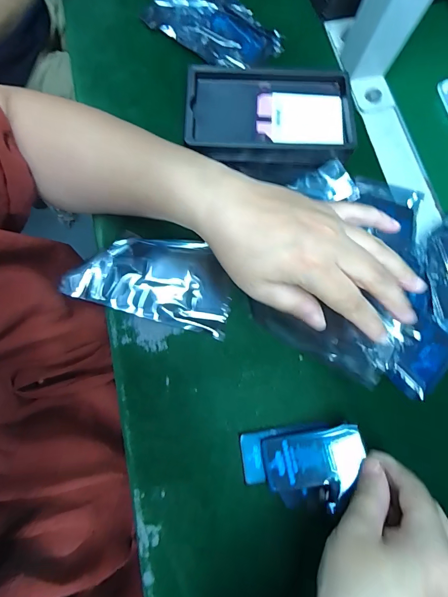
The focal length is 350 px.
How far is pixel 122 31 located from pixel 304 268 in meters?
0.37

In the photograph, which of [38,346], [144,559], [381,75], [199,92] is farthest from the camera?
[381,75]

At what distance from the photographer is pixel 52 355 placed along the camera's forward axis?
26.2cm

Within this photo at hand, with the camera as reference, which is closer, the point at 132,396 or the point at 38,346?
the point at 38,346

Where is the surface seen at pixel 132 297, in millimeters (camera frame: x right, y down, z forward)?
(-81, -2, 306)

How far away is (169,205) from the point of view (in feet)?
0.76

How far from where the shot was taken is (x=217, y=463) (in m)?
0.30

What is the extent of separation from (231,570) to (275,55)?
48.8 cm

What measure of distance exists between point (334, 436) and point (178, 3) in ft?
1.55

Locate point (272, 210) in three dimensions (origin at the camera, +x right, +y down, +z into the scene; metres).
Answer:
(0.030, -0.056, 0.213)

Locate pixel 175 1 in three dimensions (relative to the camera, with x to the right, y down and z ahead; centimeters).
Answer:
(-5.6, -34.2, 36.7)

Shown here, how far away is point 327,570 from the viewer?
214mm

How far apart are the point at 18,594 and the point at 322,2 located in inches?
22.93

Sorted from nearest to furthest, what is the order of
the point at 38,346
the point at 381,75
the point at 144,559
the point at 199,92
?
the point at 38,346, the point at 144,559, the point at 199,92, the point at 381,75

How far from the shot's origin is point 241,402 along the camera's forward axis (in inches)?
12.07

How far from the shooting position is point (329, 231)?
8.22 inches

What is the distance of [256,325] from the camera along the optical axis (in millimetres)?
315

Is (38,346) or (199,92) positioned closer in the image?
(38,346)

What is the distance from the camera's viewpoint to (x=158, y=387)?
11.94 inches

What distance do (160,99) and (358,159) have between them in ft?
0.74

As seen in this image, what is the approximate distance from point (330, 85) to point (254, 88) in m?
0.08

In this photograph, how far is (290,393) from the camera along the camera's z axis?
31.0 cm
